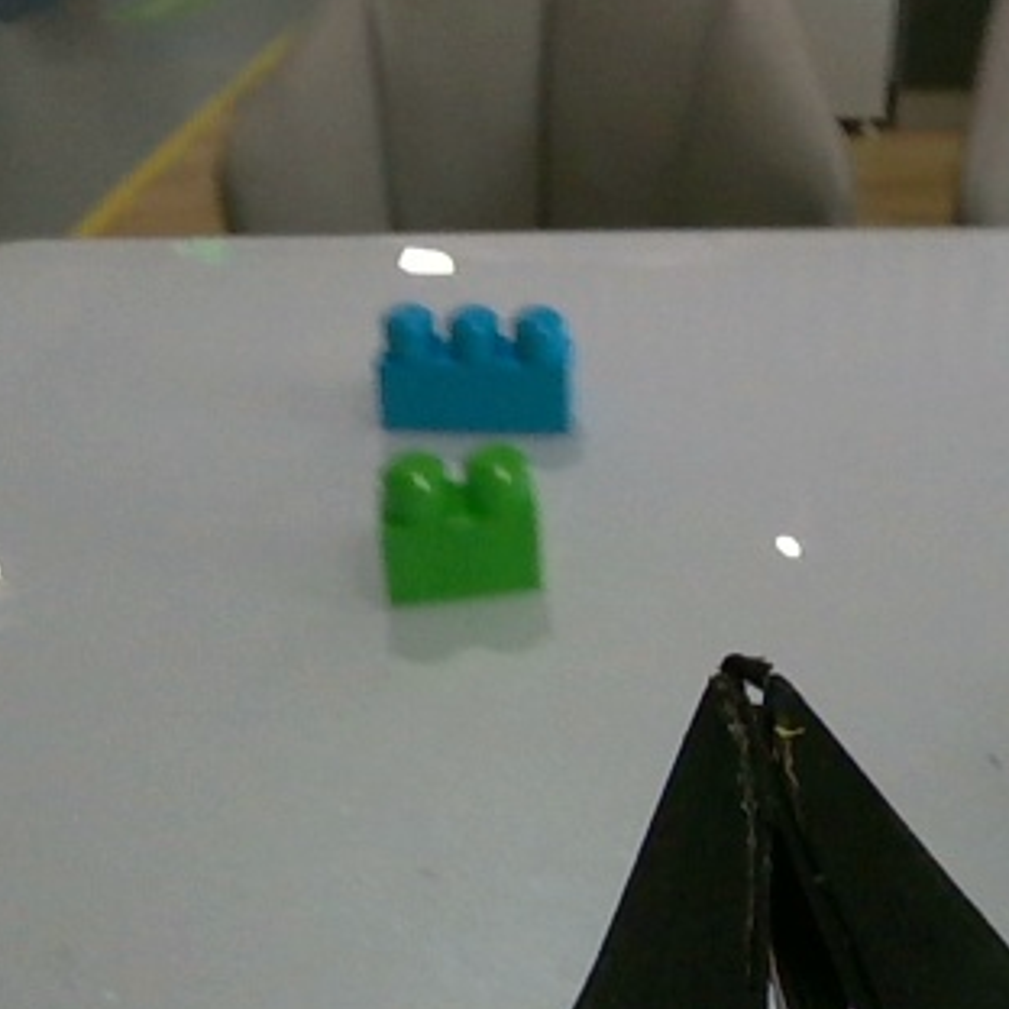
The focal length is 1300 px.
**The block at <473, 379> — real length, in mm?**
91 mm or so.

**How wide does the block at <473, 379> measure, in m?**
About 0.060 m across.

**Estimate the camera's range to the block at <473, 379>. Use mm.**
Roughly 617 mm.

